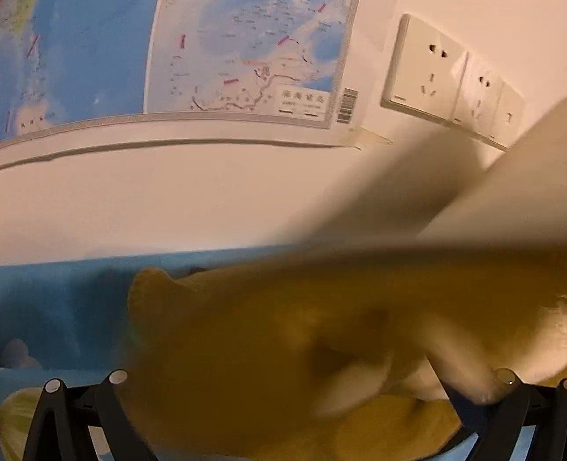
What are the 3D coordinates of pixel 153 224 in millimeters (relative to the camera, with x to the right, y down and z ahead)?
(-111, -6, 212)

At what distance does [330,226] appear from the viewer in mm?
273

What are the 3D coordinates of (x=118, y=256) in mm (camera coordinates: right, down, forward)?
(-150, 22, 210)

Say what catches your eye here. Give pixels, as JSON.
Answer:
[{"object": "blue bed sheet", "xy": [46, 301]}, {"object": "mustard-brown garment", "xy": [291, 337]}, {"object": "map", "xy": [133, 30]}]

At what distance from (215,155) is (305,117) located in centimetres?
7.8

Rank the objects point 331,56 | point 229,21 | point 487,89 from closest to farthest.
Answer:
point 229,21
point 331,56
point 487,89

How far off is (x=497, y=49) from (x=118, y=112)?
401mm

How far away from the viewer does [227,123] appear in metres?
0.19

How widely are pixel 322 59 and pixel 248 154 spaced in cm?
9.6

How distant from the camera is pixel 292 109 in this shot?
0.647ft

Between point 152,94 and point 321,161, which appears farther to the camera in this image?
point 321,161

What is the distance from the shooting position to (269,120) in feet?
0.65

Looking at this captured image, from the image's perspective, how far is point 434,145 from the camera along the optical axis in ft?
0.83

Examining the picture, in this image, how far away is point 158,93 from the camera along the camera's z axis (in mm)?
158

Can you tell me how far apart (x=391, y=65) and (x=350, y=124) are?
6.9cm

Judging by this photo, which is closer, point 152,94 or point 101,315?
point 152,94

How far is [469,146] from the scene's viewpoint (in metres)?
0.27

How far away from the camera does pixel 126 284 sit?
0.21m
